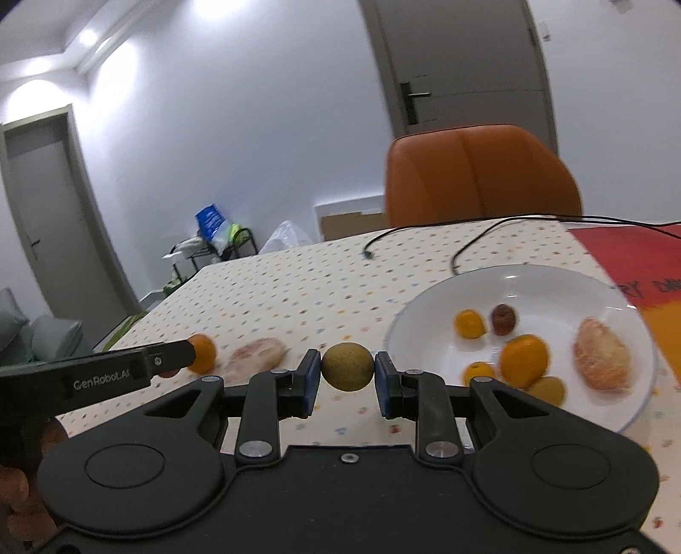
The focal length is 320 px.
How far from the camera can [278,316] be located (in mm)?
382

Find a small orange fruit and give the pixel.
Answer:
(469, 323)

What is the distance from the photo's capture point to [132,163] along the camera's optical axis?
193.9 cm

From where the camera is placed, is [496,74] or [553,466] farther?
[496,74]

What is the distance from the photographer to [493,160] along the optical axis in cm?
62.4

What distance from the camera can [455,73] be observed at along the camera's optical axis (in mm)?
1279

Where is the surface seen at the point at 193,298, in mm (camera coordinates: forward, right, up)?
(499, -270, -28)

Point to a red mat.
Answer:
(639, 260)

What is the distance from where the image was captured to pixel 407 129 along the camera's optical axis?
148.6cm

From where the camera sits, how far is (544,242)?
387 mm

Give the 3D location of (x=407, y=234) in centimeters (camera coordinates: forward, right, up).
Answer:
(51.3, 9.3, 7.8)

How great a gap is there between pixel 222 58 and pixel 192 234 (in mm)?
1248

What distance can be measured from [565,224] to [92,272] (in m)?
3.036

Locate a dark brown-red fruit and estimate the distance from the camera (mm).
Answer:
(504, 318), 241 mm

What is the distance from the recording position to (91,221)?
199.6 centimetres

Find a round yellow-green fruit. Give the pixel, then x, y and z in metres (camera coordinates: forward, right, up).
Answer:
[347,366], at (0.128, -0.001, -0.034)

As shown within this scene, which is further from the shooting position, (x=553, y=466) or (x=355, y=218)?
(x=355, y=218)

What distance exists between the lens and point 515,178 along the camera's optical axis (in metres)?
0.620

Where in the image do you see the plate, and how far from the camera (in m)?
(442,298), 0.277 m

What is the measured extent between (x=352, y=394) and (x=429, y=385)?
0.163 m

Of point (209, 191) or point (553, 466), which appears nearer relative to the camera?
point (553, 466)

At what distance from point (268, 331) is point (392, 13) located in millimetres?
1675
